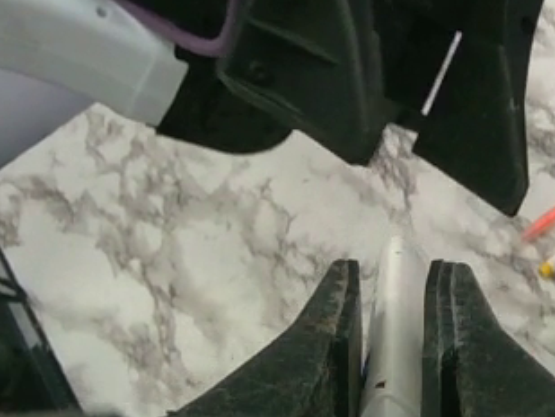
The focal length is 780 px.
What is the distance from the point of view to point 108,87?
1.285 ft

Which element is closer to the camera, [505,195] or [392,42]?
[505,195]

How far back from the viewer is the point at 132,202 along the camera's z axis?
0.743 meters

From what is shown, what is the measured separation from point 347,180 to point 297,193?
4.4cm

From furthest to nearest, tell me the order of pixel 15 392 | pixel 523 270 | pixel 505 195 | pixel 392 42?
pixel 15 392
pixel 523 270
pixel 392 42
pixel 505 195

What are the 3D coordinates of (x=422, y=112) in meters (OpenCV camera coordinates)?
(0.058, -0.038, 0.305)

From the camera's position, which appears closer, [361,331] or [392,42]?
[361,331]

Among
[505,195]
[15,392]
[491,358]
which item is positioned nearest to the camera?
[491,358]

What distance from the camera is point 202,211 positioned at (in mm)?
702

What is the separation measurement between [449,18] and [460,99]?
0.034m

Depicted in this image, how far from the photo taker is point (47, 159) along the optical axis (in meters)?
0.828

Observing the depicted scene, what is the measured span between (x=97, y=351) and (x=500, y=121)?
472 mm

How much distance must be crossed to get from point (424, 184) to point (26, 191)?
0.403m

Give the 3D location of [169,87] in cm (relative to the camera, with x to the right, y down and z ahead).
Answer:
(-4.9, -5.8, 39.0)

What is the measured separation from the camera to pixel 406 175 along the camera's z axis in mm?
633

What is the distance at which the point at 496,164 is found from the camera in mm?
255

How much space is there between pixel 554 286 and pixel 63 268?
0.425 meters

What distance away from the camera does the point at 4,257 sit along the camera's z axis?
76.7 centimetres

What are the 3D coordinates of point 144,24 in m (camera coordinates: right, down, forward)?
(-0.057, -0.082, 0.362)

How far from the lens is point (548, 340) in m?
0.499

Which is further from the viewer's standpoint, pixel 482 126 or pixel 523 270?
pixel 523 270

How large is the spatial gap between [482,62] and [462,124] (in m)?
0.024

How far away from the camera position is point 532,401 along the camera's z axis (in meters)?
0.078
